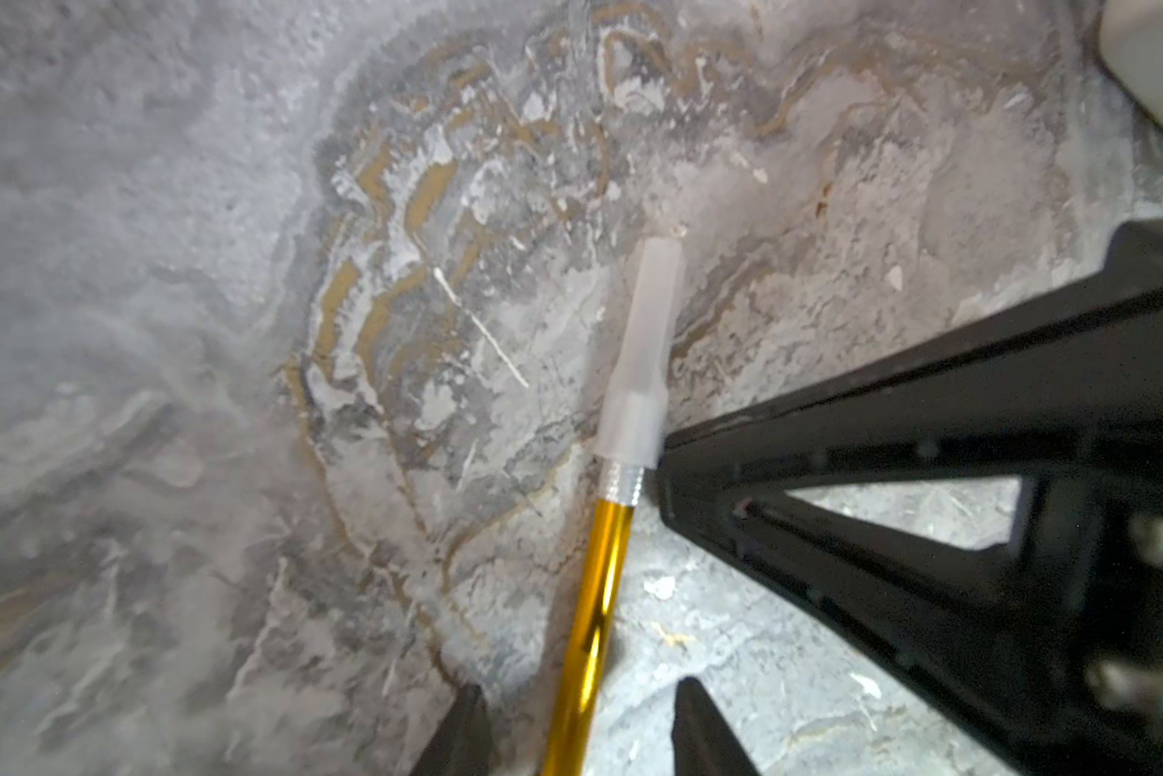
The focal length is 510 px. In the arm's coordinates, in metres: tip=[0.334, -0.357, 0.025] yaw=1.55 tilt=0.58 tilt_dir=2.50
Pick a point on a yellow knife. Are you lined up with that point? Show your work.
Yellow knife: at (583, 641)
Spot straight below the gripper: (575, 690)
Error right in the picture ≈ 0.002 m
Error up in the picture ≈ 0.009 m
Picture right, in the arm's axes = (cos(yaw), sin(yaw)) = (cos(1.55), sin(1.55)) = (0.021, 1.000)
Picture up, in the arm's axes = (-sin(yaw), cos(yaw)) = (-1.000, 0.021)
Move = error right × picture right + error up × picture up = 0.002 × (0.021, 1.000) + 0.009 × (-1.000, 0.021) = (-0.009, 0.002) m
Target = tip + move = (0.334, -0.357) + (-0.009, 0.002) = (0.325, -0.355) m
Length of the move = √((-0.009)² + 0.002²) = 0.009 m
Lined up (within 0.02 m)? 0.009 < 0.02, so yes
